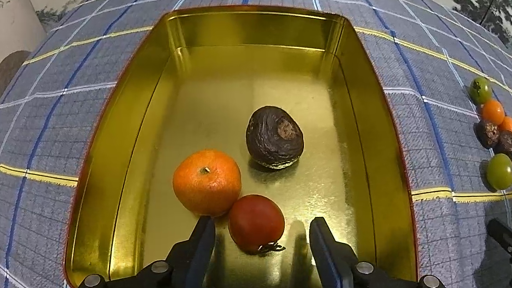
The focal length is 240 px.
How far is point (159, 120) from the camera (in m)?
0.18
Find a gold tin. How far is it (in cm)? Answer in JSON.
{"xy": [379, 115], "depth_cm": 14.0}
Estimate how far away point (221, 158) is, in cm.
13.1
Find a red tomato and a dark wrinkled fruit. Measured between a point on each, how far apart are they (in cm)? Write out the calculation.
Red tomato: pixel (256, 227), depth ≈ 11.8 cm
Dark wrinkled fruit: pixel (274, 136), depth ≈ 14.1 cm
Gap in the image plane ≈ 5.0 cm
Depth gap = 14.1 - 11.8 = 2.3 cm
Straight-line distance = √(gap in the image plane² + depth gap²) = √(5.0² + 2.3²) = 5.5 cm
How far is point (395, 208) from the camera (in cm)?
11.5
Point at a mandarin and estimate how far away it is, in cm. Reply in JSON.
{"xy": [207, 181], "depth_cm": 12.3}
